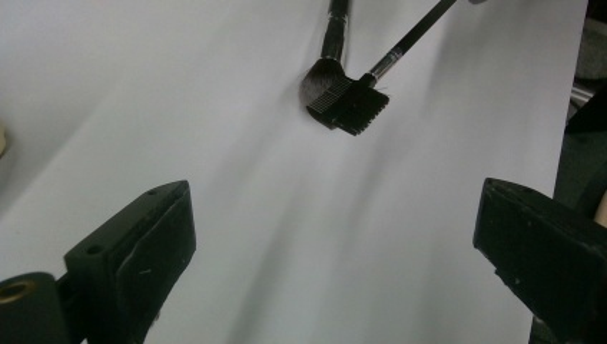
<question>Are the camera and pixel column 455, row 159 separated by more than 50 centimetres? Reply YES or NO.</question>
<answer>NO</answer>
<question>Depth to pixel column 212, row 198, please. Report lengths in cm. Round it. Write numbers in words.</question>
<answer>nineteen centimetres</answer>
<question>What is the depth value of pixel column 262, row 228 (cm)? Round it. Write numbers in words.</question>
<answer>eighteen centimetres</answer>
<question>Guess how far pixel column 461, row 261 is from the lens. Report lengths in cm. Round it. Write numbers in words.</question>
<answer>eighteen centimetres</answer>
<question>I want to know how far pixel column 380, row 250 is from the camera. Report lengths in cm. Round it. Write numbers in words.</question>
<answer>eighteen centimetres</answer>
